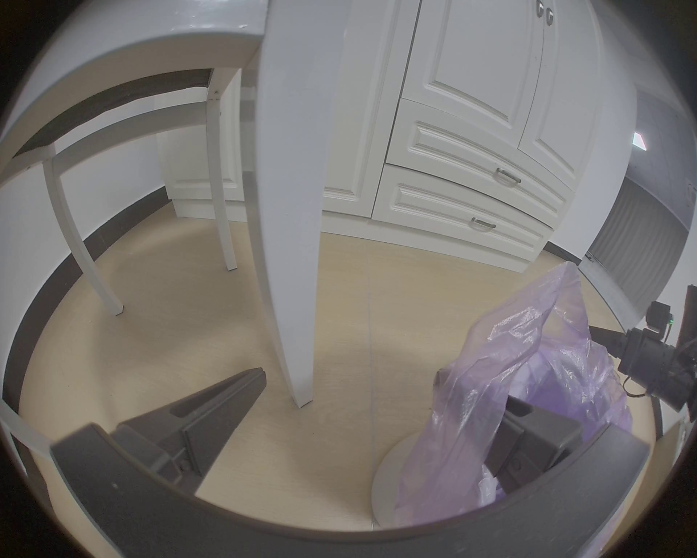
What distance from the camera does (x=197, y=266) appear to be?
42.7 centimetres

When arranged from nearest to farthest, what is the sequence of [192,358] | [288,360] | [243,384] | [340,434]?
[243,384]
[288,360]
[340,434]
[192,358]

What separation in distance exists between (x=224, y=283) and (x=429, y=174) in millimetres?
627

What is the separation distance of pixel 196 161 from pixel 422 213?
0.773 meters

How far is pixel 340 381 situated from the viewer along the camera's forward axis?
0.967 feet

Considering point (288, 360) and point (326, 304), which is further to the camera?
point (326, 304)

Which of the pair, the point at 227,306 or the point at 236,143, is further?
the point at 236,143

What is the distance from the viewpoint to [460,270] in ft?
2.027

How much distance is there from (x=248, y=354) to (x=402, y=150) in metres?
0.601

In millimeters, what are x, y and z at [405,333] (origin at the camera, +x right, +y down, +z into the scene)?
(122, 116, 389)

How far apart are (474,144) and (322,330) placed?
24.86 inches

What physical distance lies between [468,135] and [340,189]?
15.97 inches

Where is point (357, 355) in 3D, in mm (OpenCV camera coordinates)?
(16, 140, 335)

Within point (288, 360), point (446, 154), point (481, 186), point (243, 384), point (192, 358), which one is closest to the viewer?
point (243, 384)

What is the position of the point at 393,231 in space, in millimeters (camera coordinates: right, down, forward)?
(155, -168, 633)

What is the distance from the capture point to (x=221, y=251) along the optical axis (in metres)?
0.489

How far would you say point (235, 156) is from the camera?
0.458 m

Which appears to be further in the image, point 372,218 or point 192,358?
point 372,218

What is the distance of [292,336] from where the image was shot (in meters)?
0.113

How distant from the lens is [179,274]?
1.291ft

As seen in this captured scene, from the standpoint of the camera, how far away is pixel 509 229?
0.562m

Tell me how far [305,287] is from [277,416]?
0.261m

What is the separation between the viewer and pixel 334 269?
0.511 meters
